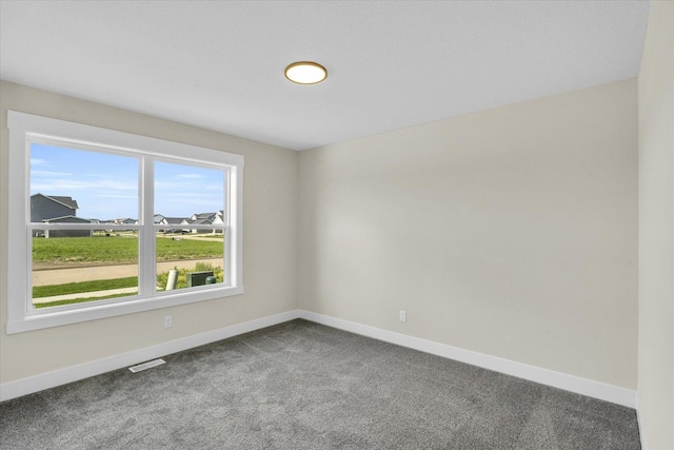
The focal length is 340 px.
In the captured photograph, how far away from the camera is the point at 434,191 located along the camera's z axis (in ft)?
12.0

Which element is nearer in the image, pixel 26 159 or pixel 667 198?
pixel 667 198

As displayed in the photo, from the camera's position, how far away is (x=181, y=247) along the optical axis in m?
3.90

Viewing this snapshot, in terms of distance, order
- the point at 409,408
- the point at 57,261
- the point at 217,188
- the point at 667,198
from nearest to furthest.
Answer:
1. the point at 667,198
2. the point at 409,408
3. the point at 57,261
4. the point at 217,188

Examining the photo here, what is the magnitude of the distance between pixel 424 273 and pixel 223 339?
2.49 meters

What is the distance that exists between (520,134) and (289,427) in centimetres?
306

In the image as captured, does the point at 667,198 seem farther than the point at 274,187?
No

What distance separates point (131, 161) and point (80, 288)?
1.30 meters

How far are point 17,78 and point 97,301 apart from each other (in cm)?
196

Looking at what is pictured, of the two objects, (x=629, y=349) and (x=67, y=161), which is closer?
(x=629, y=349)

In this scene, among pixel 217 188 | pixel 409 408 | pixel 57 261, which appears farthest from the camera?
pixel 217 188

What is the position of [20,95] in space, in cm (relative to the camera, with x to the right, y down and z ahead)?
(-254, -104, 273)

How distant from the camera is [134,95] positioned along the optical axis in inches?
116

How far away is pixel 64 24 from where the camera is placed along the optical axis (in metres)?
1.92

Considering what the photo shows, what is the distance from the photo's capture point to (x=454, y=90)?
2.81 m

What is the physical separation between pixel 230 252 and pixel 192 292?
0.68 metres

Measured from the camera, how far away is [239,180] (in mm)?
4285

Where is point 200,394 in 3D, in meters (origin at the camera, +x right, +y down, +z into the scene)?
(-1.10, 1.37, 2.75)

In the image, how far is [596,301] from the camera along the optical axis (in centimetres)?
269

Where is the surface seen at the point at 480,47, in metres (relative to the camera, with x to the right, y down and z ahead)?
(0.91, -1.12, 2.15)

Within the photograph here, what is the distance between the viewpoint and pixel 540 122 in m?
2.96

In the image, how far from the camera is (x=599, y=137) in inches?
106

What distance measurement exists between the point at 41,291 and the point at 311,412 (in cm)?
254
